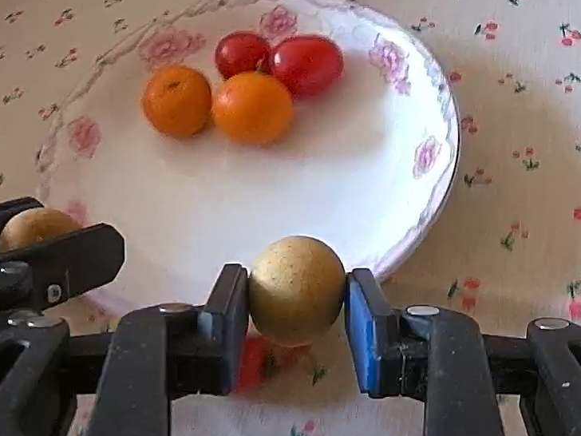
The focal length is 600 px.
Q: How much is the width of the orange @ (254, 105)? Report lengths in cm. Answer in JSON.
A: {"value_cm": 3.6}
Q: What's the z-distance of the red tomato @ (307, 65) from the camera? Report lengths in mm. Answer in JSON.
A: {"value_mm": 273}
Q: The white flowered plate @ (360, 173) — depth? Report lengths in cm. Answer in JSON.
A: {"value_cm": 25.7}
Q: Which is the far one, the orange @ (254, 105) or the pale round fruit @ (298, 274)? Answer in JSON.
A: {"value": "orange"}
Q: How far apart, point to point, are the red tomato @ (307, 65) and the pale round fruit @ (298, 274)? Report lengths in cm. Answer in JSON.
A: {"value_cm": 15.2}
